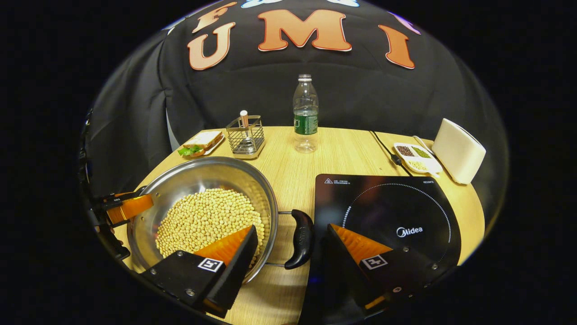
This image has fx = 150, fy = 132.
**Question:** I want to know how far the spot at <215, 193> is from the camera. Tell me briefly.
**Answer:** About 24.9 cm from the camera.

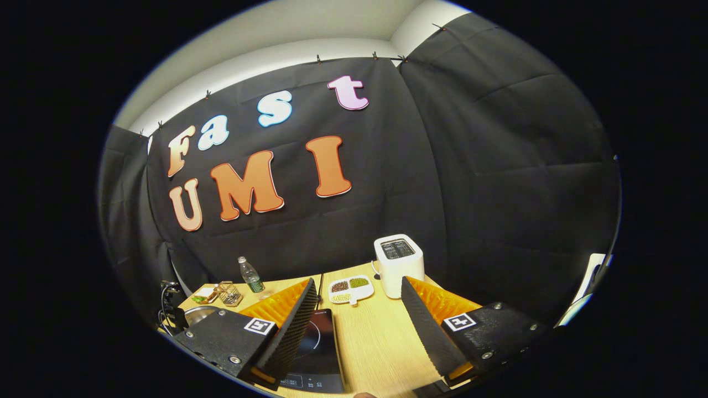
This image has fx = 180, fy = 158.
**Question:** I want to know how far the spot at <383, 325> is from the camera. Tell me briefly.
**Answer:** About 35.5 cm from the camera.

